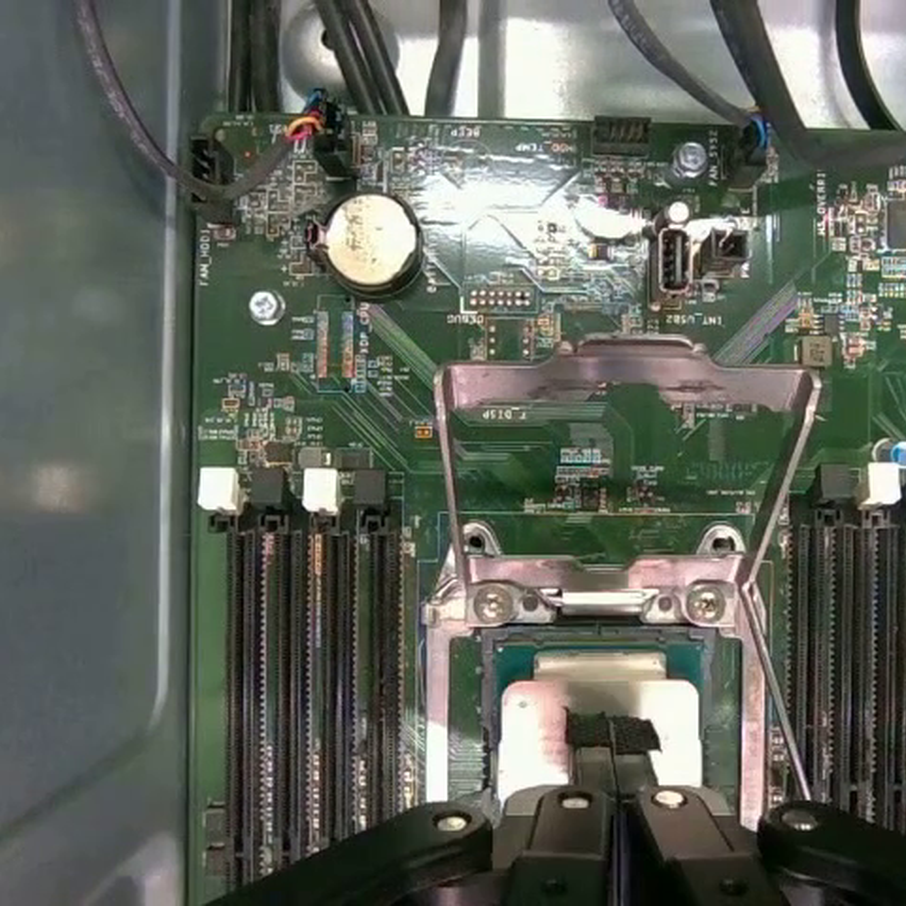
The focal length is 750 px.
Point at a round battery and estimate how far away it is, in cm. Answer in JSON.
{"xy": [370, 242], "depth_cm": 16.2}
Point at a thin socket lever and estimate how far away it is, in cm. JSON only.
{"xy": [776, 695], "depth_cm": 16.9}
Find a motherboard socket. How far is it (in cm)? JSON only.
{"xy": [459, 689], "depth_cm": 16.6}
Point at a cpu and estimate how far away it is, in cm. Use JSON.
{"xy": [531, 733], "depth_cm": 15.7}
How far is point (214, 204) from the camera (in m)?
0.158
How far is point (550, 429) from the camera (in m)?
0.169
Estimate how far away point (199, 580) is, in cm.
16.3
